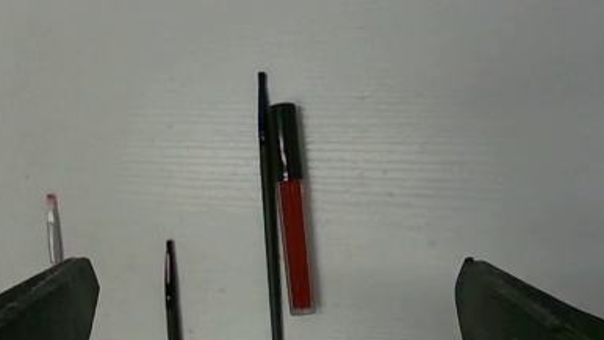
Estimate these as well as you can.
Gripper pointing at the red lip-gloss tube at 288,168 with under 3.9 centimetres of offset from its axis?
No
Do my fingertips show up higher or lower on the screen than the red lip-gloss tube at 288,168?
Lower
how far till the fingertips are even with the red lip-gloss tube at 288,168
4.7 inches
